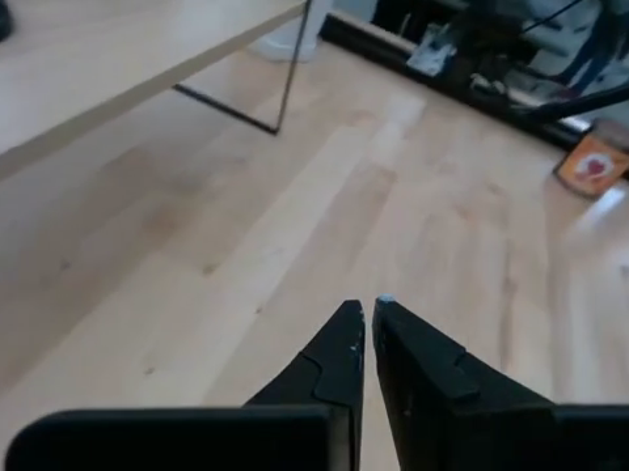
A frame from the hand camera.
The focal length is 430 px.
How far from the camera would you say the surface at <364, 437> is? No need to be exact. 0.27 meters
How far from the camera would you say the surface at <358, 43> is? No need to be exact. 0.72 meters
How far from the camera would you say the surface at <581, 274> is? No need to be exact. 0.46 meters
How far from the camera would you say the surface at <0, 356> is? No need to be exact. 0.25 meters
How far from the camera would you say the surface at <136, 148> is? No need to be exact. 0.41 meters
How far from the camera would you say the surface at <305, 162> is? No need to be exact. 0.47 meters
